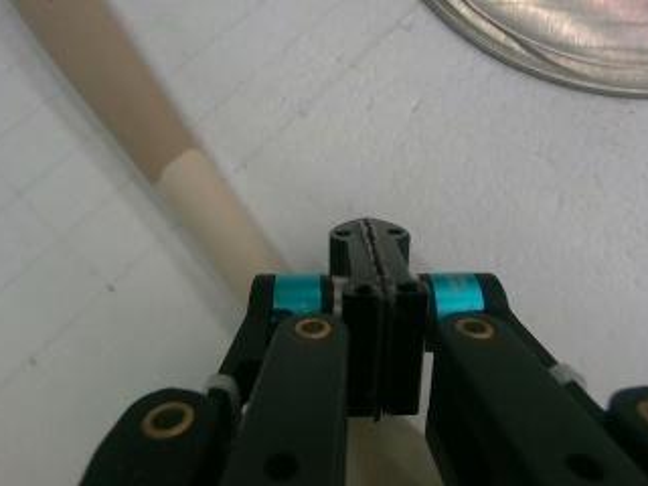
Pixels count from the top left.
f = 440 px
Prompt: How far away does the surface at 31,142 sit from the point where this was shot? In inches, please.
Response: 5.0 in

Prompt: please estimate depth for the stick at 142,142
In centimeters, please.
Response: 12.4 cm

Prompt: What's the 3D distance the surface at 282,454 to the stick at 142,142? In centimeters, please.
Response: 10.5 cm

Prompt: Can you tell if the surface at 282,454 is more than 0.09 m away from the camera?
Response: No

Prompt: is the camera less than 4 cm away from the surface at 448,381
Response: No

